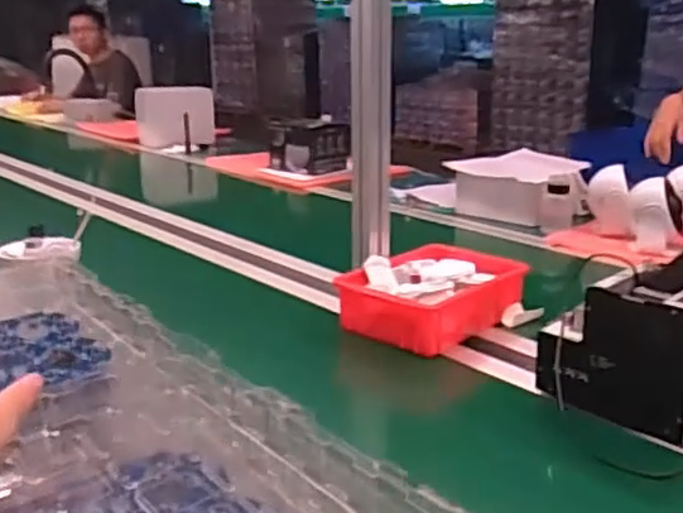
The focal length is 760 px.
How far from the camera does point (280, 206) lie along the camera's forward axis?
2390mm

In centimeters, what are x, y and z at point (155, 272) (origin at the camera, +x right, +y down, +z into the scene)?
(-33.1, 2.8, 137.0)

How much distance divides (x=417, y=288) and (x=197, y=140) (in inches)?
75.60

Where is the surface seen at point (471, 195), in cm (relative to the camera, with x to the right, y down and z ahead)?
(30.1, -14.2, 174.1)

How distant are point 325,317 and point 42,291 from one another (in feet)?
1.88

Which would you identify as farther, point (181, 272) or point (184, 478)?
point (181, 272)

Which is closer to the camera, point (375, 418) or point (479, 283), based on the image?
point (479, 283)

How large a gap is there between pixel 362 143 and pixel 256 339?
402 mm

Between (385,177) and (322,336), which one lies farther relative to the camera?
(322,336)

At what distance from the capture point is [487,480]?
1010 millimetres

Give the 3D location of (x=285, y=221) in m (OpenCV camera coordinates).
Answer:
(-0.173, -0.108, 2.374)

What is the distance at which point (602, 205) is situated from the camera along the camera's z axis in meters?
1.47

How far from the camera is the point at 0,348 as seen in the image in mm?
585

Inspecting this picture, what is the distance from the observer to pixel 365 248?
3.668ft

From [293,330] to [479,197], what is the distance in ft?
2.17

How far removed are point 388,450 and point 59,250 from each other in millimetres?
607

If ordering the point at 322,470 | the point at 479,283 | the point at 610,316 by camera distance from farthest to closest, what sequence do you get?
the point at 479,283 → the point at 610,316 → the point at 322,470

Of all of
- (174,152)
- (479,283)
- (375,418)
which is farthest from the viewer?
(174,152)

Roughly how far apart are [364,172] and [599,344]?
447 millimetres

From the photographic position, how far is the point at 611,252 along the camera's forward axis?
142.3cm

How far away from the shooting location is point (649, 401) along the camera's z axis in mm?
752

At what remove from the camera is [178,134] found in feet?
9.46

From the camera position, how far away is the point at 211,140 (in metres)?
2.87
